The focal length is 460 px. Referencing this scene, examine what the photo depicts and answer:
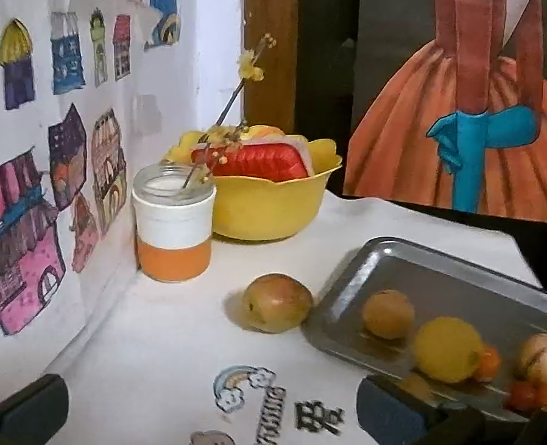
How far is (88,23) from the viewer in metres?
0.316

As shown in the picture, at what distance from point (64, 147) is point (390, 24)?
0.715 meters

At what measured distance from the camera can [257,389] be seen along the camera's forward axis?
34.2cm

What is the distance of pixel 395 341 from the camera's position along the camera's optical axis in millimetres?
404

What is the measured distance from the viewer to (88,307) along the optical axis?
34.3cm

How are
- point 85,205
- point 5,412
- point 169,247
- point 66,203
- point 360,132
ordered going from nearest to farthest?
point 5,412 → point 66,203 → point 85,205 → point 169,247 → point 360,132

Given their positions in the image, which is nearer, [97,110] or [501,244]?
[97,110]

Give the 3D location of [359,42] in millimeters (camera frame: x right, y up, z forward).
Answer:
(173, 349, 820)

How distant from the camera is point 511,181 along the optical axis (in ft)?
2.982

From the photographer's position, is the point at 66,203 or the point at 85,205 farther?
the point at 85,205

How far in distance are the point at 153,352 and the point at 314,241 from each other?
274 mm

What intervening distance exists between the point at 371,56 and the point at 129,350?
0.712m

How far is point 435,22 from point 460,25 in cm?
5.2

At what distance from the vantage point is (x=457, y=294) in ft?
1.540

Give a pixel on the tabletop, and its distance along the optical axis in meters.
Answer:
(148, 353), 0.364 meters

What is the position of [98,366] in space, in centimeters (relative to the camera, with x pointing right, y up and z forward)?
(-14.4, -11.8, 33.9)

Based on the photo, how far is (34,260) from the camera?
270mm

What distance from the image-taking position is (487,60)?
2.649 ft

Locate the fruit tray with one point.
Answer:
(483, 280)
